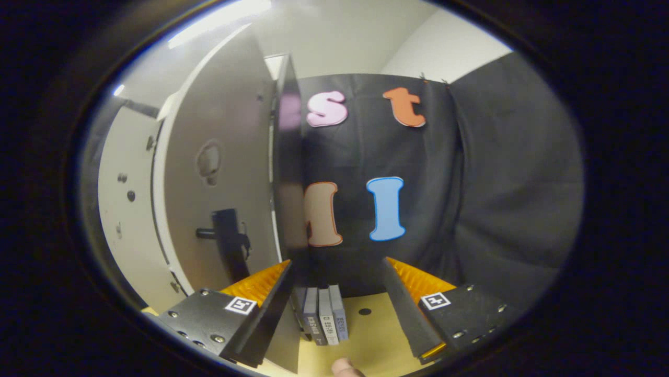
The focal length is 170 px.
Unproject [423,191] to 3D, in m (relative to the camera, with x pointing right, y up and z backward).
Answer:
(0.405, 0.004, -0.699)

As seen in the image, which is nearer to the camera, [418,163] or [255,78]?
[255,78]

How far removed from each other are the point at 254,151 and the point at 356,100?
0.680 metres

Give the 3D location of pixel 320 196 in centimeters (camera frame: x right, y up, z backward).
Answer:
(-6.5, -1.7, -70.3)

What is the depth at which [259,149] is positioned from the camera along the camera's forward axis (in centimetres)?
28.7

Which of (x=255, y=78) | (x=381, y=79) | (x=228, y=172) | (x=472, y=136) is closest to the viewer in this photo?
(x=228, y=172)

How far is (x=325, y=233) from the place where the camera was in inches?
27.75

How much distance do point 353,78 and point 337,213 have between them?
0.836m

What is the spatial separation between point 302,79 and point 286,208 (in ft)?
2.809

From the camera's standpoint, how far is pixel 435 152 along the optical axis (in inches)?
27.18

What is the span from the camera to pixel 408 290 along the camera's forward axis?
3.40 inches

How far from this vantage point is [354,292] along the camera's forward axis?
2.361ft

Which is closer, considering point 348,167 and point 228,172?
point 228,172

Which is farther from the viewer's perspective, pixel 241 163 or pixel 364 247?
pixel 364 247

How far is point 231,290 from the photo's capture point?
78 millimetres

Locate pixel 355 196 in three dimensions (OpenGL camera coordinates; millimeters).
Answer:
(87, -20, -710)

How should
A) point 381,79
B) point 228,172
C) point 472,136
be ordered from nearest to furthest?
1. point 228,172
2. point 472,136
3. point 381,79

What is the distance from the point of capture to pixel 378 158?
2.328ft

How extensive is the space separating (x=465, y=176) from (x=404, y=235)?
473 mm

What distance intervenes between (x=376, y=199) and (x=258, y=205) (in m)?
0.532

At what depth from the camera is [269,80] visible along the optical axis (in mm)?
289

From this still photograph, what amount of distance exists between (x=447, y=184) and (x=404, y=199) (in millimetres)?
243

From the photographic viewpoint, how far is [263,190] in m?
0.301
